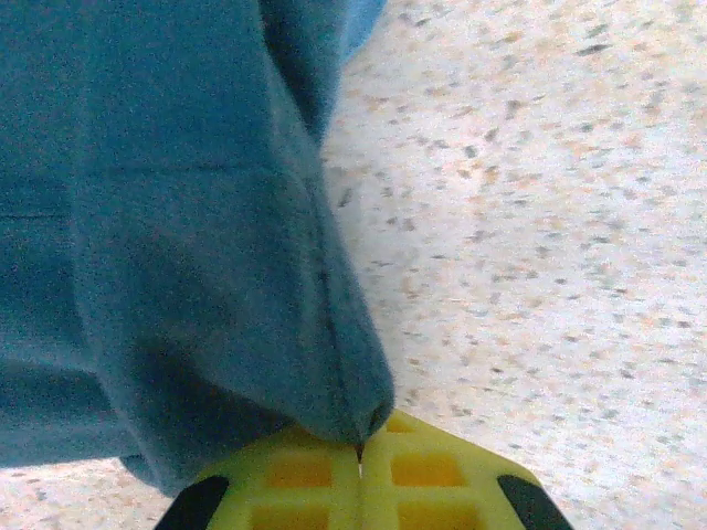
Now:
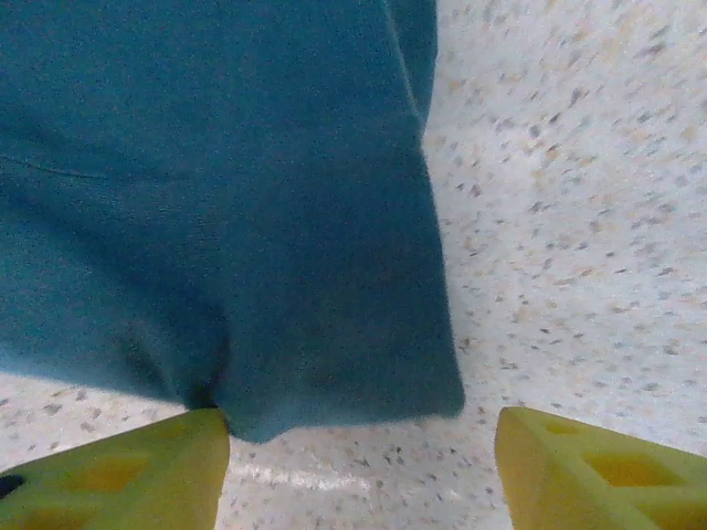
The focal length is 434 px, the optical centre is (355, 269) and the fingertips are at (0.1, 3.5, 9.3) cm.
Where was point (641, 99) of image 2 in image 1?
[582, 107]
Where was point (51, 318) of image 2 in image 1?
out of view
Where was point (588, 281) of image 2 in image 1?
[540, 312]
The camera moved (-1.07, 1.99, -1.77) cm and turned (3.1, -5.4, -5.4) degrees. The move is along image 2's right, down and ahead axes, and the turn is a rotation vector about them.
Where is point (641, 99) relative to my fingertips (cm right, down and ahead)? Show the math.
Same point in image 1: (582, 107)
Lens distortion: small
Without the rotation = (582, 107) rotated by (-3.1, 5.4, 5.4) degrees = (646, 149)
Shift in y = 149 - 99 = 50 px
Pixels from centre = 149 - 269 = -120 px
Depth = (focal length * move down - pixels from centre * move ahead) / shift = (434 * 1.99 - (-120) * (-1.77)) / 50 = (863.66 - 212.4) / 50 = 651.26 / 50 = 13.0 cm
Right of the camera: about 8.7 cm
Down from the camera: about -5.2 cm
Offset = (right, down, depth) - fingertips = (8.7, -5.2, 13.0) - (0.1, 3.5, 9.3) = (8.6, -8.7, 3.7) cm
Would the fingertips close on that exact spot? no
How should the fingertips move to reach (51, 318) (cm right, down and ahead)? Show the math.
Same point in image 1: out of view, so can't triangulate
Depth by eye: about 11.7 cm
Right of the camera = (x - centre x) * depth / focal length = (51 - 355) * 11.7 / 434 = -8.2 cm
Down from the camera = (y - centre y) * depth / focal length = (318 - 269) * 11.7 / 434 = 1.3 cm
Offset = (right, down, depth) - fingertips = (-8.2, 1.3, 11.7) - (0.1, 3.5, 9.3) = (-8.3, -2.2, 2.4) cm
Would the fingertips close on that exact spot? no
